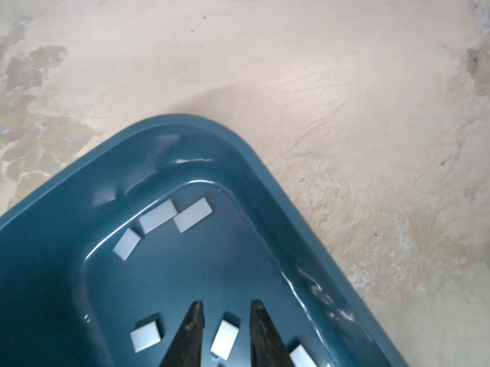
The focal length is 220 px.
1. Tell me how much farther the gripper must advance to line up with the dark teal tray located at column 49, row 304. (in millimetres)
32
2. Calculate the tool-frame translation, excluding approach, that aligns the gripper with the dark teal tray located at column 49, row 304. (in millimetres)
left: 109, then down: 33
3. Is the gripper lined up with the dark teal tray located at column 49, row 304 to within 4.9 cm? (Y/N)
N
